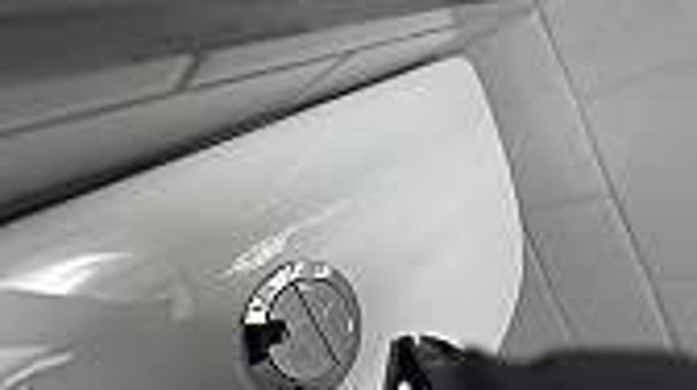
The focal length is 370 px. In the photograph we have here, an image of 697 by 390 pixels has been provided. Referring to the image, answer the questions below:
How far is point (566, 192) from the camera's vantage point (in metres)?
0.310

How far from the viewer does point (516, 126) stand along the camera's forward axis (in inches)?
12.51

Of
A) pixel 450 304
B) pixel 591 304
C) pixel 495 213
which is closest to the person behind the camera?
pixel 450 304

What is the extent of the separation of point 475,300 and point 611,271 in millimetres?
157

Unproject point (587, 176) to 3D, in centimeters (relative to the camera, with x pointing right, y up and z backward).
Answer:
(19.4, 2.3, -29.4)

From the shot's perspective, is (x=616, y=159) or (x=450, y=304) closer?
(x=450, y=304)

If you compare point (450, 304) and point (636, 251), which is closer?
point (450, 304)

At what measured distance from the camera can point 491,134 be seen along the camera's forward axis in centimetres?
29.4

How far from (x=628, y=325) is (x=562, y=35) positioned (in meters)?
0.248

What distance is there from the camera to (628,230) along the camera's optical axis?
28.9 centimetres

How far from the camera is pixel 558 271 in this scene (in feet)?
1.123

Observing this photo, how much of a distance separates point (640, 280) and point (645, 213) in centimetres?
5.9

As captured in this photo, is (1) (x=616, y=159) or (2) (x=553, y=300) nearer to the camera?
(1) (x=616, y=159)

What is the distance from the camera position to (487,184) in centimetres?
27.7

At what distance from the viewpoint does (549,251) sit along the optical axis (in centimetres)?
34.0

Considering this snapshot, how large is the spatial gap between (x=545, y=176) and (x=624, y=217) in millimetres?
65

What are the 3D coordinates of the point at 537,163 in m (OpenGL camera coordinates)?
(0.166, 0.035, -0.317)

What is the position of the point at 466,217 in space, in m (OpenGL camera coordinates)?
(0.085, -0.009, -0.255)

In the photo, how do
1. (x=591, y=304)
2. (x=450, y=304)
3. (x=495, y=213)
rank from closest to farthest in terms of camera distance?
(x=450, y=304) → (x=495, y=213) → (x=591, y=304)

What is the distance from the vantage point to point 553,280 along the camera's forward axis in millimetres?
349

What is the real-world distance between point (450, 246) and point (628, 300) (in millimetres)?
192

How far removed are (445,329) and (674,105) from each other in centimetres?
21.0

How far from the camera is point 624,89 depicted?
0.256m
